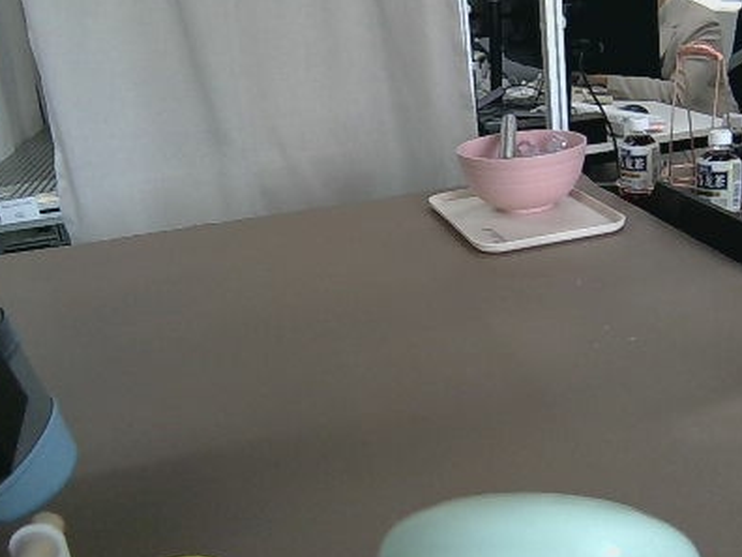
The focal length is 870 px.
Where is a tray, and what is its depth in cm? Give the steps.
Pixel: (578, 216)
Endpoints: (448, 221), (624, 221)
Span in the image = 624 − 448 = 176 px
Real span ≈ 26.0 cm
Distance = focal length × real span ÷ span in the image = 870 × 26.0 ÷ 176 = 128.5 cm
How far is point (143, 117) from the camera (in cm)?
187.6
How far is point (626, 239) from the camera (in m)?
1.146
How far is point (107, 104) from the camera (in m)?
1.854
